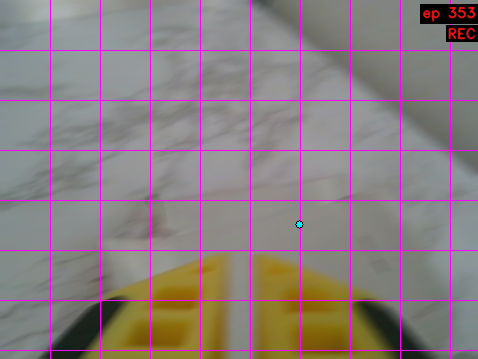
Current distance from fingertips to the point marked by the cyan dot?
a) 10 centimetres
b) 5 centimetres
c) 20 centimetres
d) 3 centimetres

c

